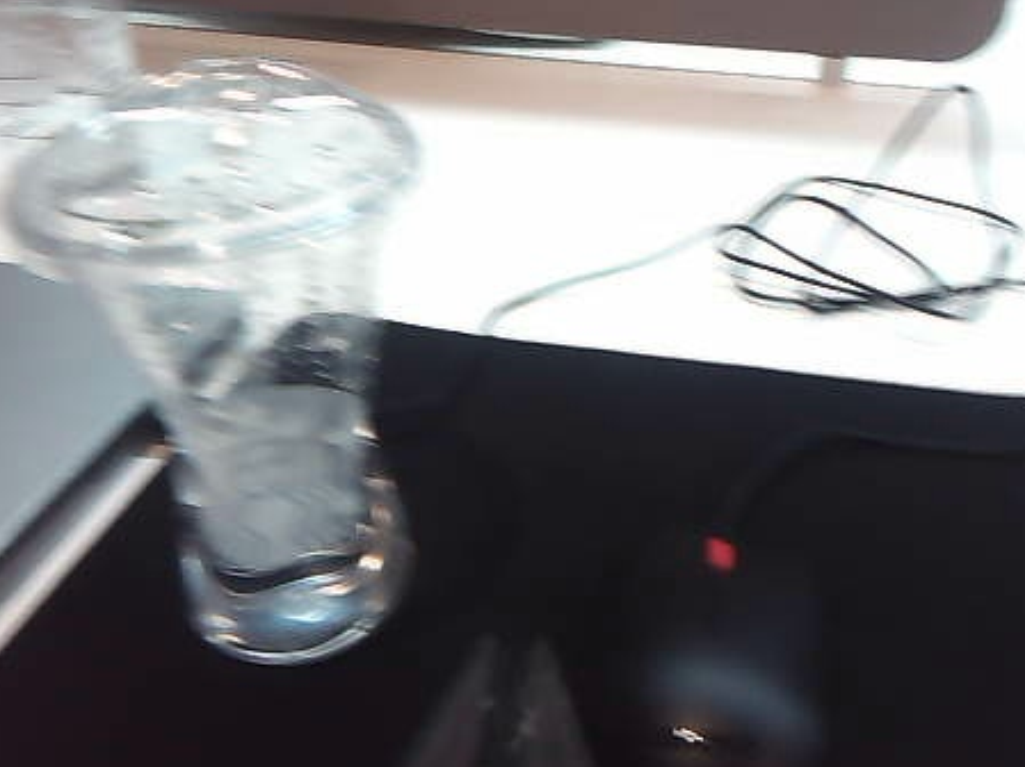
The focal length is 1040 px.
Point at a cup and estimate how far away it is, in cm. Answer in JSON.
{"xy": [220, 206], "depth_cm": 22.0}
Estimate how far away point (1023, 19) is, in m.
0.81
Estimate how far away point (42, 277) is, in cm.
44.5
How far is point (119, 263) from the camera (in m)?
0.21
